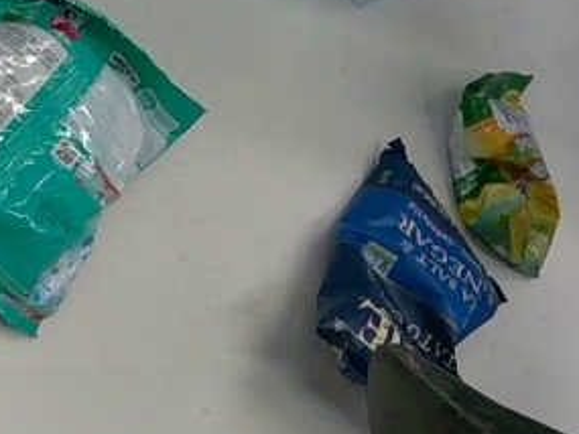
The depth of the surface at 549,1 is eight hundred twenty millimetres.
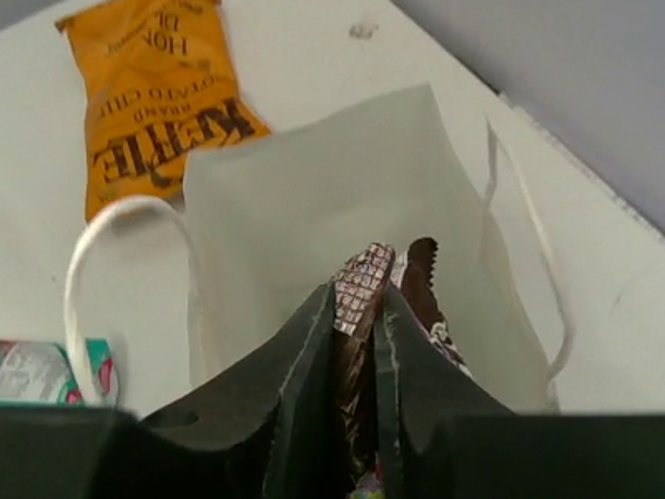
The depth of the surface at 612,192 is five hundred fifty-nine millimetres.
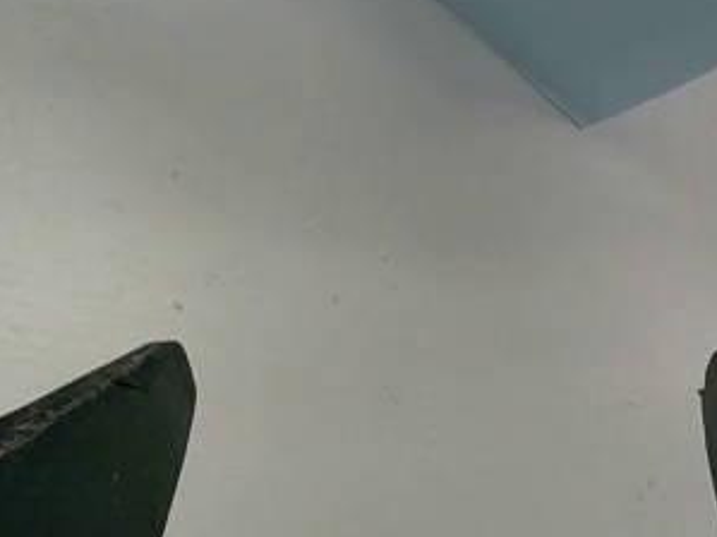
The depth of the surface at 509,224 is five hundred thirty-five millimetres.
